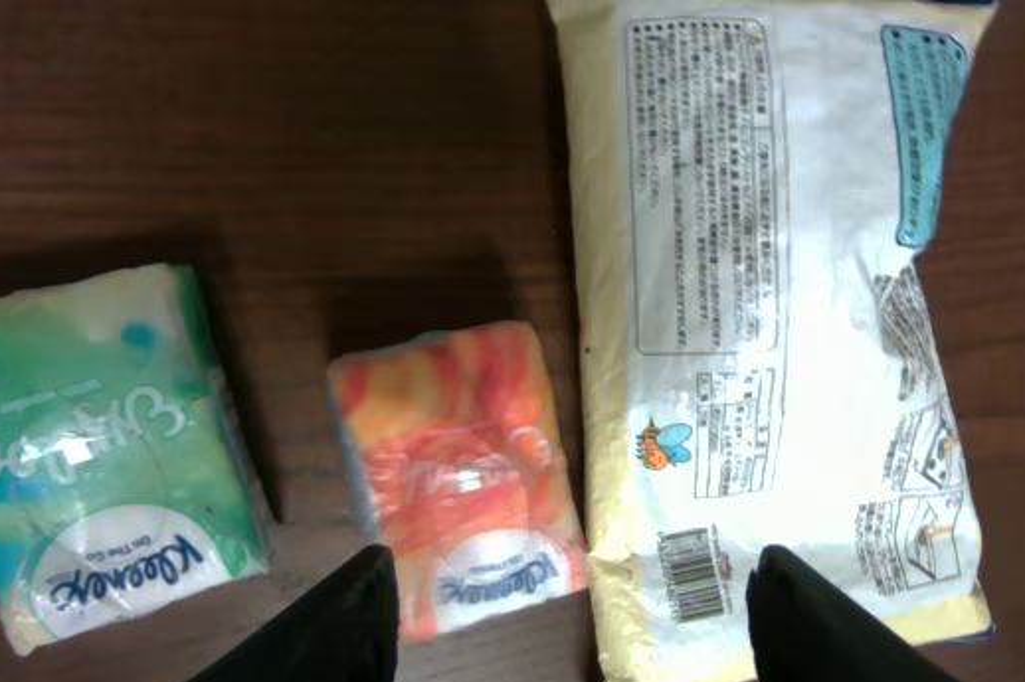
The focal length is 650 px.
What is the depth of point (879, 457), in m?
0.180
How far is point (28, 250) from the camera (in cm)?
15.3
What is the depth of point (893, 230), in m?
0.157
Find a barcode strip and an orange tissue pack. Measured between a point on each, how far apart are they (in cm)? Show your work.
Barcode strip: at (685, 550), depth ≈ 18.3 cm
Orange tissue pack: at (442, 398), depth ≈ 15.3 cm
Gap across the image ≈ 7.8 cm
Depth gap = 18.3 − 15.3 = 3.0 cm
Distance = √(gap across the image² + depth gap²) = √(7.8² + 3.0²) = 8.4 cm
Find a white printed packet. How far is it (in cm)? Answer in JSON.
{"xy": [764, 109], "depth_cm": 15.2}
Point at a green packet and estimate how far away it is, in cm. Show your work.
Position in the image: (86, 431)
Opposite edges: (42, 290), (140, 614)
Span in the image = √((140 − 42)² + (614 − 290)²) = 338 px
Actual span ≈ 7.2 cm
Distance from the camera = focal length × actual span ÷ span in the image = 650 × 7.2 ÷ 338 = 13.8 cm
